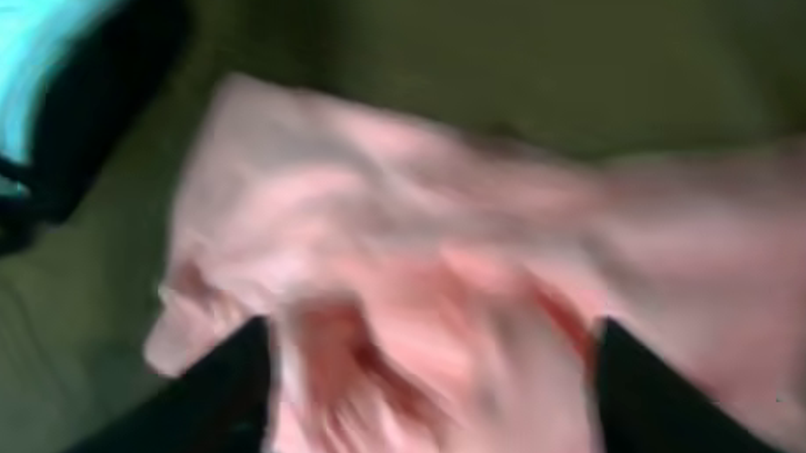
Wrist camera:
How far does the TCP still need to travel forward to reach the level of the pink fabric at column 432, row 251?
15.3 cm
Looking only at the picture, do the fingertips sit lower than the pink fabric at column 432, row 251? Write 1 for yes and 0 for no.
1
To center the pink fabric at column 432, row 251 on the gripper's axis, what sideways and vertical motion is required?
left by 0.1 cm, then down by 8.2 cm
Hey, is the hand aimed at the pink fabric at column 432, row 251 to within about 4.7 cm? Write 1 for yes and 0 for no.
0
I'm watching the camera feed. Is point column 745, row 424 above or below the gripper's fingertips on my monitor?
below
